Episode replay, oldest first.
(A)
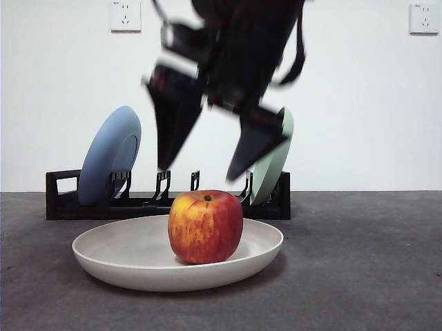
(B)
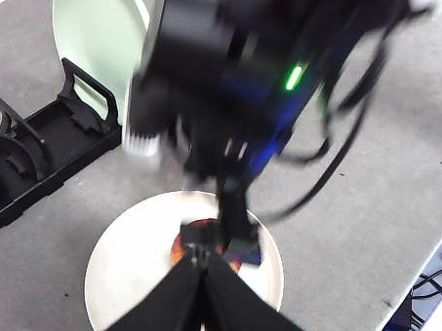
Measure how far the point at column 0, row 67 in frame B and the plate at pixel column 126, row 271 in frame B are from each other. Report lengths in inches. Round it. 16 in.
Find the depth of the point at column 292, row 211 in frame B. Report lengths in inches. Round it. 20 in.
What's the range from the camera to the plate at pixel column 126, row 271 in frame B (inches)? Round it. 19 in.
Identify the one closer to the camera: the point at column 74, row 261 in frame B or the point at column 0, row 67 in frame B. The point at column 74, row 261 in frame B.
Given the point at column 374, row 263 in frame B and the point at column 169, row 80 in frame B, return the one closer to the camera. The point at column 169, row 80 in frame B.
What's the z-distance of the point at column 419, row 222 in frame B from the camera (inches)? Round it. 20 in.
